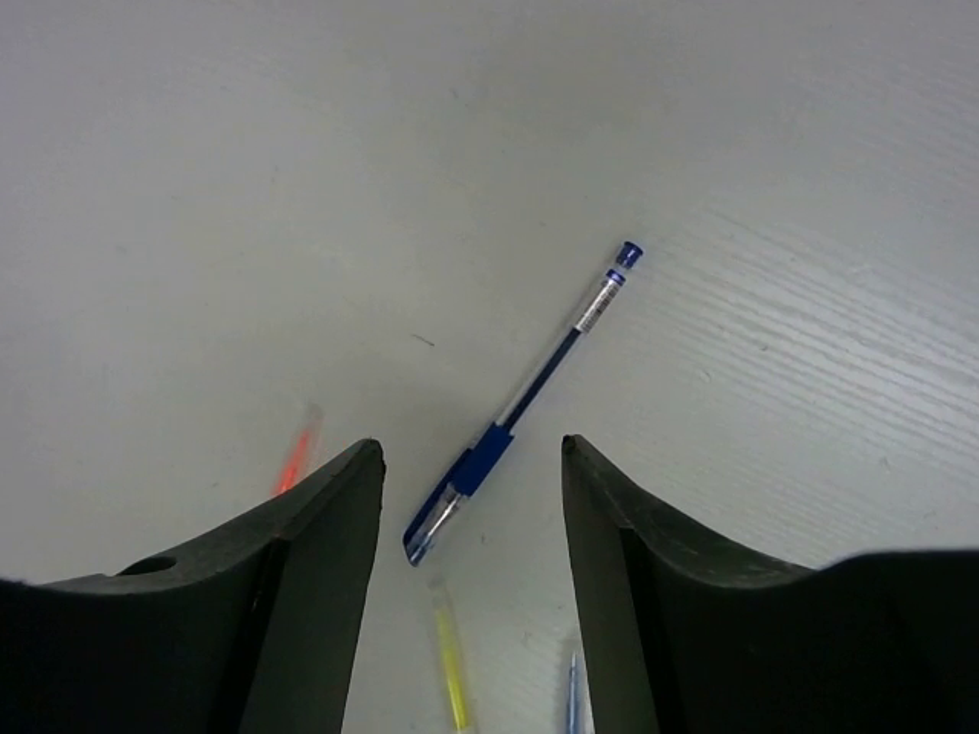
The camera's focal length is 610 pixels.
In the gripper's forward direction, the gap from the tips to the blue pen at x=534, y=384 measures 6.4 cm.
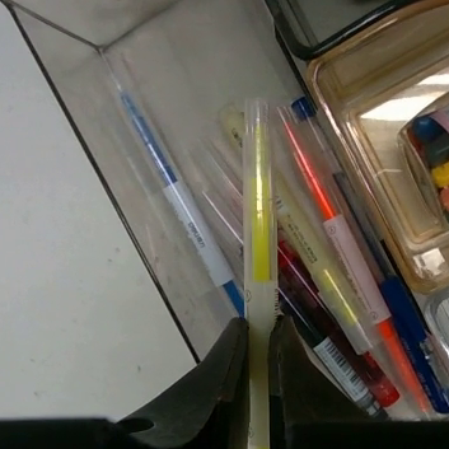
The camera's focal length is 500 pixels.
In the gripper's forward direction, the gap from the tips to the blue-and-white pen at x=172, y=196 measures 8.6 cm.
